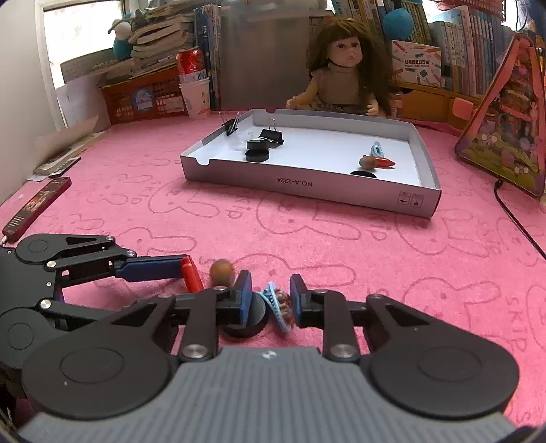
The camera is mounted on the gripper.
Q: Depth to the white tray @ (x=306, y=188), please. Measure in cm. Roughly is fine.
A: The range from the camera to the white tray @ (x=306, y=188) is 26 cm.
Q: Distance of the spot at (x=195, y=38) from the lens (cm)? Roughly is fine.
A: The spot at (x=195, y=38) is at a depth of 52 cm.
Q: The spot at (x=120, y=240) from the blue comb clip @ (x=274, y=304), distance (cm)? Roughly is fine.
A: Measured in 3D, the distance from the spot at (x=120, y=240) to the blue comb clip @ (x=274, y=304) is 19 cm.
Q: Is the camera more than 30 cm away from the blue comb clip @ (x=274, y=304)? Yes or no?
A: No
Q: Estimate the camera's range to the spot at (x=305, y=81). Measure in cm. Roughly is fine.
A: Relative to the camera, the spot at (x=305, y=81) sits at a depth of 52 cm.
